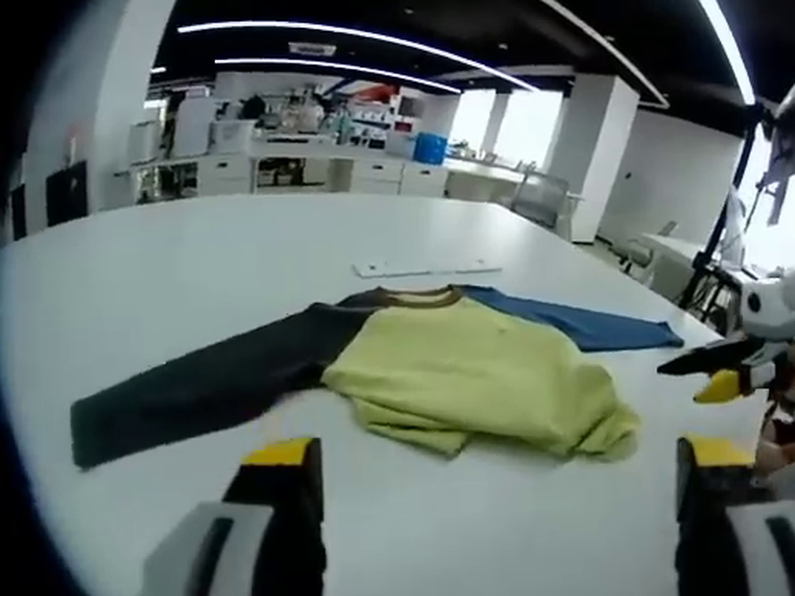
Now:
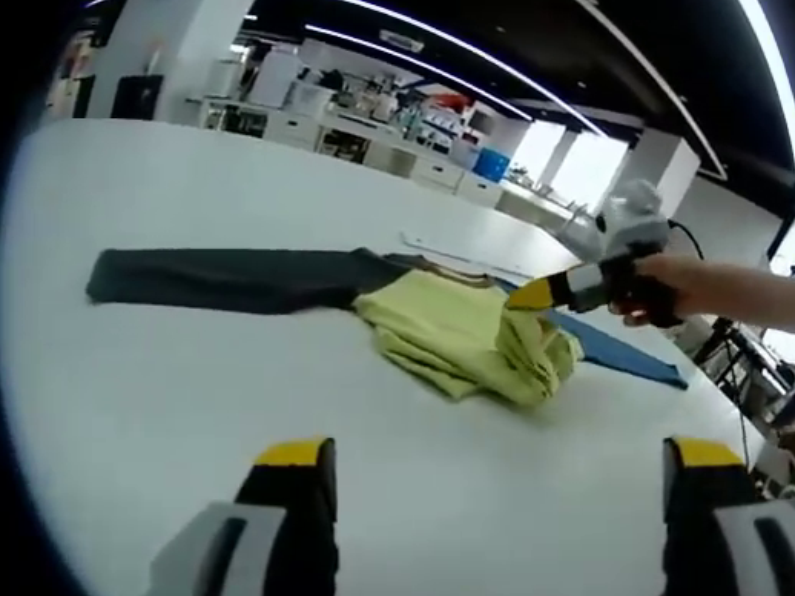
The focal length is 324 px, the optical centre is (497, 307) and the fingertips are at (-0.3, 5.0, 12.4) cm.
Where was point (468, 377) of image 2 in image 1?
[458, 426]
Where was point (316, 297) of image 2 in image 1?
[284, 384]
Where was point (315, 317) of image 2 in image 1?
[288, 406]
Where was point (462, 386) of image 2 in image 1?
[455, 438]
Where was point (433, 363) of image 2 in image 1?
[419, 424]
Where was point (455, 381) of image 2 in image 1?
[445, 435]
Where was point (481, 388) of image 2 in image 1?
[474, 432]
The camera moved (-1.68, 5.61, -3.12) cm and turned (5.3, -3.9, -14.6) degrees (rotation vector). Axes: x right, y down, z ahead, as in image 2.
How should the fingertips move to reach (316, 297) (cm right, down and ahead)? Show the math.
Same point in image 1: (284, 384)
Lens distortion: too large to triangulate
Estimated depth ~ 29.3 cm
Right of the camera ~ -18.4 cm
Down from the camera ~ -1.0 cm
From the fingertips = (right, down, depth) - fingertips = (-18.4, -1.0, 29.3) - (-0.3, 5.0, 12.4) = (-18.1, -6.0, 16.9) cm
If I closed now, would that point be between the fingertips? no
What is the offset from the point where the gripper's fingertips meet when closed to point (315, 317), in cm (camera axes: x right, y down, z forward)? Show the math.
Same point in image 1: (288, 406)
Lens distortion: too large to triangulate
Estimated depth ~ 27.5 cm
Right of the camera ~ -17.4 cm
Down from the camera ~ 0.9 cm
From the fingertips = (right, down, depth) - fingertips = (-17.4, 0.9, 27.5) - (-0.3, 5.0, 12.4) = (-17.1, -4.1, 15.1) cm
If I closed now, would that point be between the fingertips? no
